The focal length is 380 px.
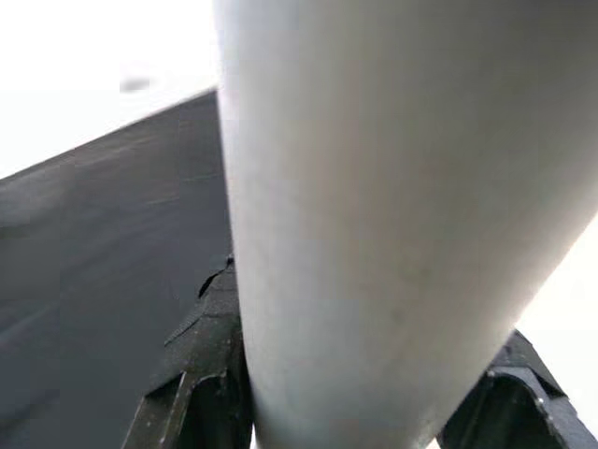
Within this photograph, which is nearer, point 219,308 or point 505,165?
point 505,165

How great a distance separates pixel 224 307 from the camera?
71 mm

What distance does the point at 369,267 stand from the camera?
0.05 metres

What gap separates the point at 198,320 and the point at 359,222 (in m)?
0.04

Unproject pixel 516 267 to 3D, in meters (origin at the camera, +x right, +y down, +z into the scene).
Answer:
(0.030, 0.006, 0.054)

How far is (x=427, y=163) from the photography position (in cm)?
4.8

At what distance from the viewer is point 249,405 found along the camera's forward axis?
2.61 inches

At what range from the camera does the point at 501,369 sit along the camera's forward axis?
6.4 centimetres

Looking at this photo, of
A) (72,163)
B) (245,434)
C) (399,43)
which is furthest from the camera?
(72,163)

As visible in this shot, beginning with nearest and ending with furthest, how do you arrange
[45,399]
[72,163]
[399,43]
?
[399,43] < [45,399] < [72,163]

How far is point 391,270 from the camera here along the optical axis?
0.172ft

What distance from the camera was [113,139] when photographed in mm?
345

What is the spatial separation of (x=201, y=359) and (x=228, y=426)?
0.47 inches

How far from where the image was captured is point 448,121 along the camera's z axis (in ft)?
0.15

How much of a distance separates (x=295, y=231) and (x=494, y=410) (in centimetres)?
4.6

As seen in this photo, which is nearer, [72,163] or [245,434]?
[245,434]

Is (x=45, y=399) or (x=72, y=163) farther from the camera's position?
(x=72, y=163)

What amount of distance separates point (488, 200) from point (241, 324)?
4.4cm

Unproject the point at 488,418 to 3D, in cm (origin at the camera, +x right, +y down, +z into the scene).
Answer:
(3.2, 3.3, 6.5)

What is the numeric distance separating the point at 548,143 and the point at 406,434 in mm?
50

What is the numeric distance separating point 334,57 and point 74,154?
344mm

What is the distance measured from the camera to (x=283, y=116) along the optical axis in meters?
0.05

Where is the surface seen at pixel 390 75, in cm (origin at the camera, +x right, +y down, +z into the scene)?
(1.1, -1.7, 4.5)
